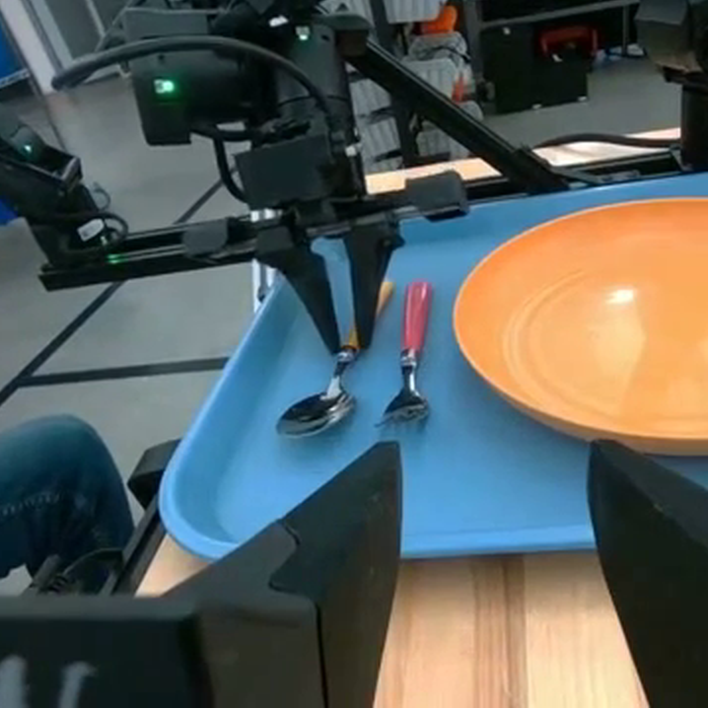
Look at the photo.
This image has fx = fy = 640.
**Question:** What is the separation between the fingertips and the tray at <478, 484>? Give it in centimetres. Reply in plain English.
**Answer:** Roughly 20.3 centimeters.

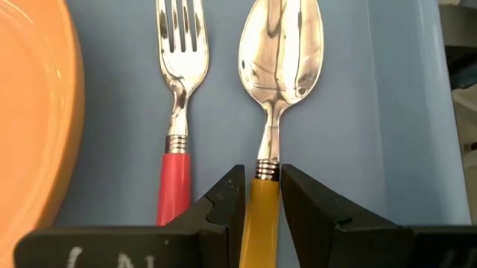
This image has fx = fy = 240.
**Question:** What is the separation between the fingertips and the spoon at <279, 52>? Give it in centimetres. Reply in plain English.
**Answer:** Roughly 6.2 centimeters.

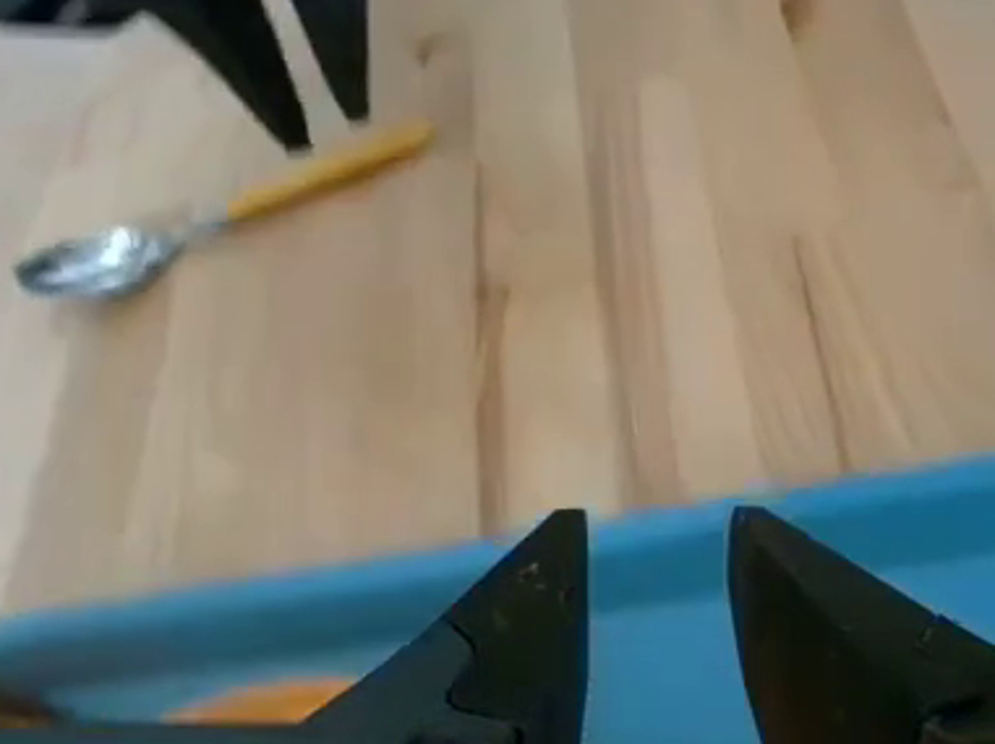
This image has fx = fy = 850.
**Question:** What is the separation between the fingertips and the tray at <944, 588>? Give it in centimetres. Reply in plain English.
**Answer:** Roughly 15.9 centimeters.

